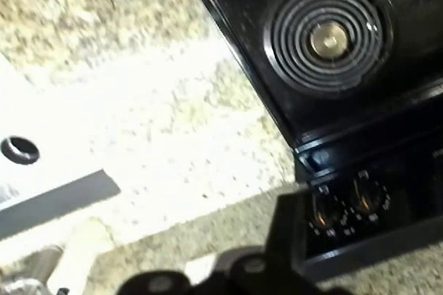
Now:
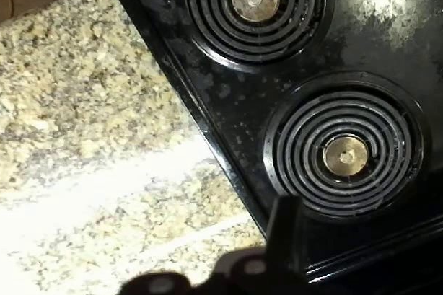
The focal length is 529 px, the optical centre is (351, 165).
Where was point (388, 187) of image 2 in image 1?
[365, 67]
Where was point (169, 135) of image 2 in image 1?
[187, 25]
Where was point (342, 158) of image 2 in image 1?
[326, 42]
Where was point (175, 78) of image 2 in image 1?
out of view
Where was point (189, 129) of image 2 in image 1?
[203, 19]
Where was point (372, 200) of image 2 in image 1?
[352, 78]
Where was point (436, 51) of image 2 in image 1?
out of view
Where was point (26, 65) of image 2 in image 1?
out of view
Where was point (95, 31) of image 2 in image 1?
out of view
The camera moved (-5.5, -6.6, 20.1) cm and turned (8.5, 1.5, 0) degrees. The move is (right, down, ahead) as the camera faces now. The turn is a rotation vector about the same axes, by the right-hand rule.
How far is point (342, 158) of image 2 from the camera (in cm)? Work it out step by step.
In image 1: (326, 42)
Lens distortion: small
Corrected for the turn = (326, 42) rotated by (-8.5, -1.5, 0) degrees = (313, 122)
Shift in y = 122 - 158 = -36 px
Pixels from centre = 122 - 165 = -43 px
Depth = (focal length * move down - pixels from centre * move ahead) / shift = (529 * (-6.6) - (-43) * 20.1) / (-36) = (-3491.4 - (-864.3)) / (-36) = -2627.1 / (-36) = 73.0 cm
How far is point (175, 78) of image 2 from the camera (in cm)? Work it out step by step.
In image 1: out of view, so can't triangulate
Estimated depth: about 65.9 cm
